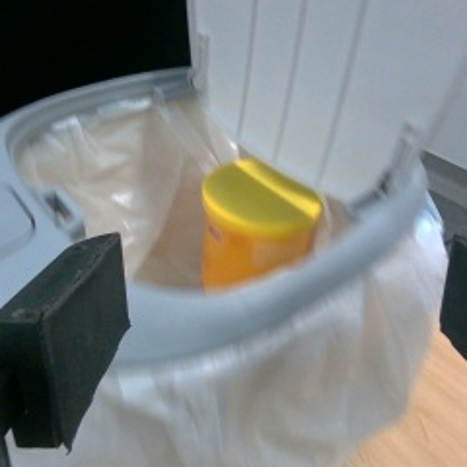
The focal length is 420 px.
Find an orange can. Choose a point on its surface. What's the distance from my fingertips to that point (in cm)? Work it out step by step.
Where the fingertips would meet: at (279, 257), depth ≈ 11.2 cm
Orange can: at (263, 209), depth ≈ 23.7 cm
Ahead = object depth - fingertip depth = 23.7 - 11.2 = 12.5 cm
Right of the fingertips ≈ 0.1 cm
Down from the fingertips ≈ -2.0 cm
Distance = sqrt(ahead^2 + right^2 + down^2) = sqrt(12.5^2 + 0.1^2 + (-2.0)^2) = 12.7 cm
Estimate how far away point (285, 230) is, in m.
0.227
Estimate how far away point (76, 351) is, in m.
0.072
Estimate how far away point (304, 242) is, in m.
0.236
